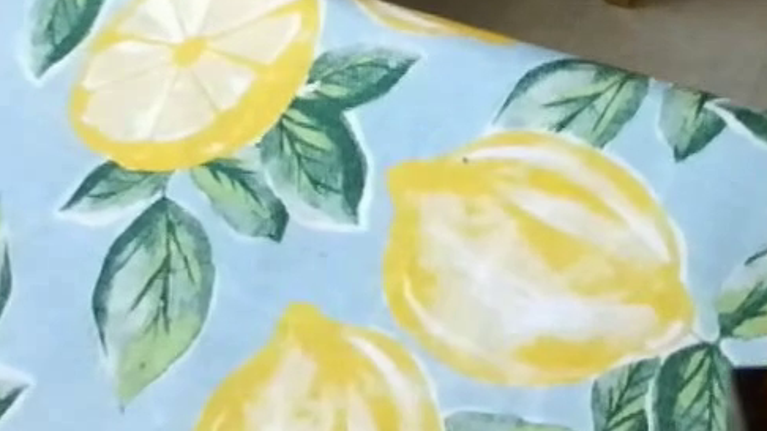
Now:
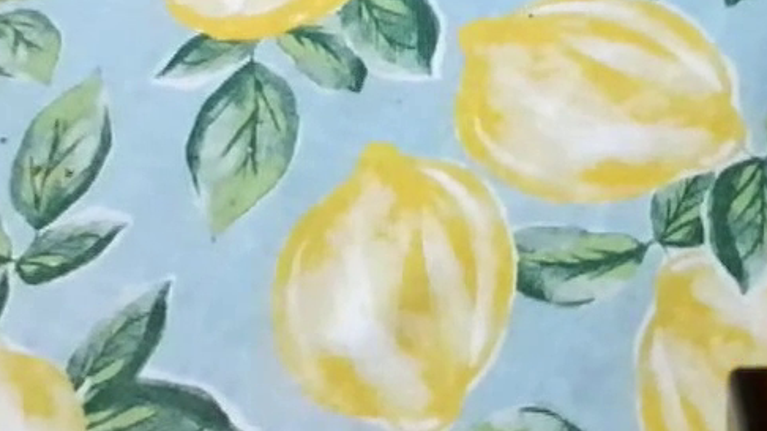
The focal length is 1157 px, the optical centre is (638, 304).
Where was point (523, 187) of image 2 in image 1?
[454, 364]
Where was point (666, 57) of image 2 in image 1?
[610, 218]
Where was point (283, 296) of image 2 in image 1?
out of view
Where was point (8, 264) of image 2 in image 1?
out of view
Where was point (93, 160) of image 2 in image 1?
out of view
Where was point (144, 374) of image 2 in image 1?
out of view
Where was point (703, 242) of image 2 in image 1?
out of view
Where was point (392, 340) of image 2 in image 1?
out of view
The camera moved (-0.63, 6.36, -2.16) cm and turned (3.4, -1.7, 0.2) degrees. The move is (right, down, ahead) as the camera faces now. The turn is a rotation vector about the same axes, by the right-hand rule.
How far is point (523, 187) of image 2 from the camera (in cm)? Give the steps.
In image 1: (454, 364)
Lens distortion: small
Without the rotation = (454, 364) rotated by (-3.4, 1.7, -0.2) degrees = (489, 433)
Disparity in y = 433 - 187 = 246 px
Pixels from centre = 433 - 304 = 129 px
Depth = (focal length * move down - pixels from centre * move ahead) / disparity = (1157 * 6.36 - 129 * (-2.16)) / 246 = (7358.52 - (-278.64)) / 246 = 7637.16 / 246 = 31.0 cm
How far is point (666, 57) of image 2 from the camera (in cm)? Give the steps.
In image 1: (610, 218)
Lens distortion: small
Without the rotation = (610, 218) rotated by (-3.4, 1.7, -0.2) degrees = (644, 287)
Disparity in y = 287 - 57 = 230 px
Pixels from centre = 287 - 304 = -17 px
Depth = (focal length * move down - pixels from centre * move ahead) / disparity = (1157 * 6.36 - (-17) * (-2.16)) / 230 = (7358.52 - 36.72) / 230 = 7321.8 / 230 = 31.8 cm
